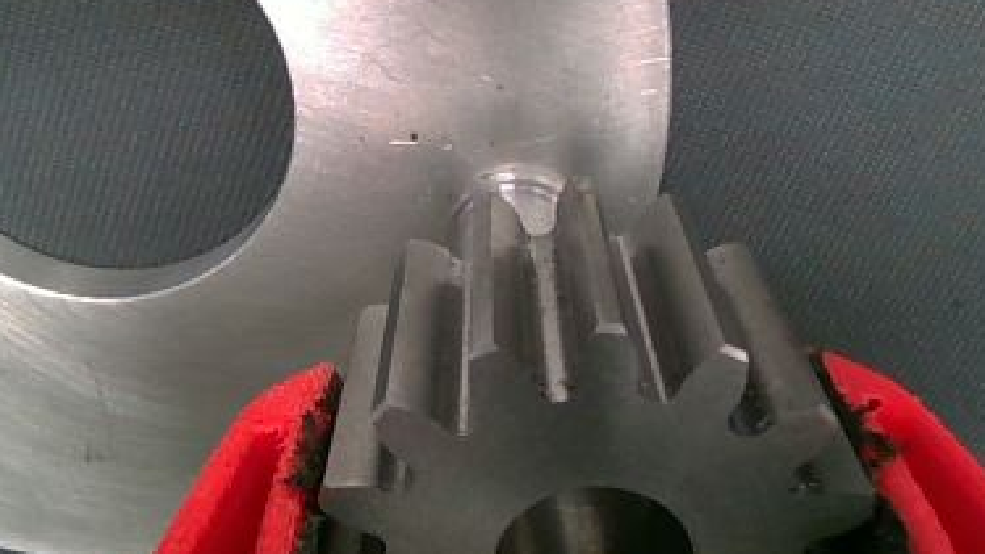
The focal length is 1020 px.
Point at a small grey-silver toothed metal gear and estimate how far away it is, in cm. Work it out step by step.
Pixel: (592, 466)
Endpoints: (329, 458), (854, 458)
Size in pixels = 854 - 329 = 525 px
Actual size ≈ 3.9 cm
Depth = focal length · actual size / size in pixels = 1020 · 3.9 / 525 = 7.6 cm
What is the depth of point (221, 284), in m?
0.121
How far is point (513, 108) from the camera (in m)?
0.113
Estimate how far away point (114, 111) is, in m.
0.119
